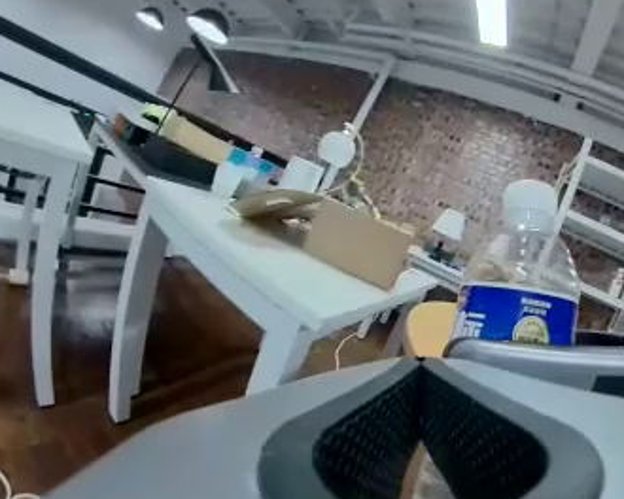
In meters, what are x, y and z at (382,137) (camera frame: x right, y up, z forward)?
(0.680, 1.160, 2.721)

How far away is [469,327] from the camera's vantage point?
0.121 meters

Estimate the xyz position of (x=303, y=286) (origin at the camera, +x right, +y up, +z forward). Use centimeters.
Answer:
(-1.4, -5.7, 45.9)

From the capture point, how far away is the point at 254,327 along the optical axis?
168.7 cm

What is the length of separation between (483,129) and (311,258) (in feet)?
7.976

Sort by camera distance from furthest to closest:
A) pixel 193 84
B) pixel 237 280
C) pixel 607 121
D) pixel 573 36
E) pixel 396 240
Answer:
pixel 193 84, pixel 607 121, pixel 573 36, pixel 396 240, pixel 237 280

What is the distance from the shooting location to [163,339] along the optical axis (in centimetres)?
128.7

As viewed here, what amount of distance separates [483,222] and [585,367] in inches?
97.82

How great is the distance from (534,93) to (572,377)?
301.4 centimetres

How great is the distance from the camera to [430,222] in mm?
2412

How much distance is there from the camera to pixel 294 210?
77.7cm

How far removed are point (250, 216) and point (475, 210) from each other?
84.41 inches

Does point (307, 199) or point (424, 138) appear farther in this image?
point (424, 138)

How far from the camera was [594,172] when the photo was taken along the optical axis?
1256 mm

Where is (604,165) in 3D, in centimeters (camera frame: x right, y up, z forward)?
(183.0, 52.9, 113.1)

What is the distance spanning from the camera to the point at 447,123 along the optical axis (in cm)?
234.4

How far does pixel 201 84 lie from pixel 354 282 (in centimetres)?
543.8

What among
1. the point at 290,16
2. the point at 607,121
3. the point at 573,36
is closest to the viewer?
the point at 573,36

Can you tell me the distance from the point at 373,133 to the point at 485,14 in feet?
5.455

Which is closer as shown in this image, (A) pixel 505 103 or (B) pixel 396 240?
(B) pixel 396 240

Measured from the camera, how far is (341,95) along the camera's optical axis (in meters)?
3.045

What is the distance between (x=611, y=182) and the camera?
1204mm

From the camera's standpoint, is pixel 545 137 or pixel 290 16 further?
pixel 290 16
